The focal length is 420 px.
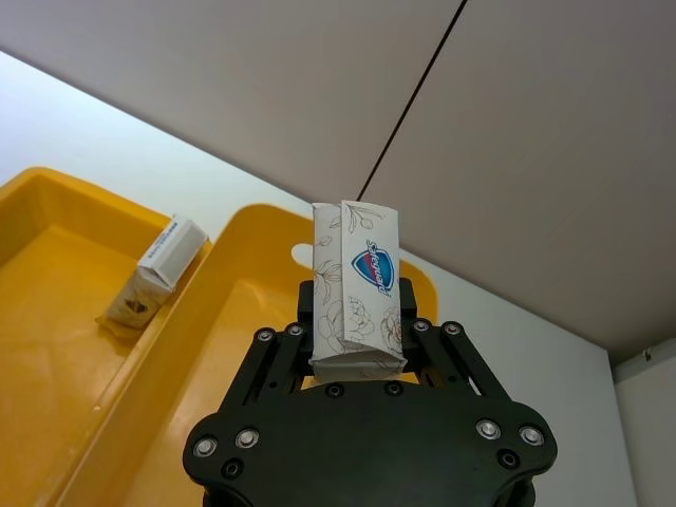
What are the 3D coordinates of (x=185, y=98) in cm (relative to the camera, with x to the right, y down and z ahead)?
(-18.5, -18.4, 49.4)

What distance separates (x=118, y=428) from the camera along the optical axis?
0.810ft

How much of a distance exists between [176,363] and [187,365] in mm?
20

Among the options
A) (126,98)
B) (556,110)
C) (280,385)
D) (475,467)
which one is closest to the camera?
(475,467)

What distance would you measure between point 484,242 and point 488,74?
21.0 cm

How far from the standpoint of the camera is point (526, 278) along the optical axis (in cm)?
53.6

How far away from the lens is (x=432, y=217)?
506 mm

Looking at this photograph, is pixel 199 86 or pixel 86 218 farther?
pixel 199 86

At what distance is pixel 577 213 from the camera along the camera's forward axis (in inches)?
17.16

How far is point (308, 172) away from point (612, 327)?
1.507 ft

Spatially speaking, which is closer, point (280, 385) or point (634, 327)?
point (280, 385)

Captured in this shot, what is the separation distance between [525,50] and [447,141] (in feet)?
0.356

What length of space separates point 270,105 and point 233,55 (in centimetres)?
6.2

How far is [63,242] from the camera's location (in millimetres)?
391

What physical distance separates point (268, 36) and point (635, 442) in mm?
638

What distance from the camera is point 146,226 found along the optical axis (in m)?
0.372

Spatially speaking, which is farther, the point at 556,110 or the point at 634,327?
the point at 634,327

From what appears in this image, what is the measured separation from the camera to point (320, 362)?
0.149 metres

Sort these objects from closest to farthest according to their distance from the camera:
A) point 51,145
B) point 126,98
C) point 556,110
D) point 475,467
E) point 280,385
point 475,467, point 280,385, point 556,110, point 51,145, point 126,98

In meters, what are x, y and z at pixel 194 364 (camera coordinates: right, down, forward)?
(-0.127, 0.098, 0.362)

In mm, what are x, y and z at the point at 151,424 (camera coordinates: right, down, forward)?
(-142, 129, 310)

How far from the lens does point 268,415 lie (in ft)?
0.369

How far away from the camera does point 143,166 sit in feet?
1.582
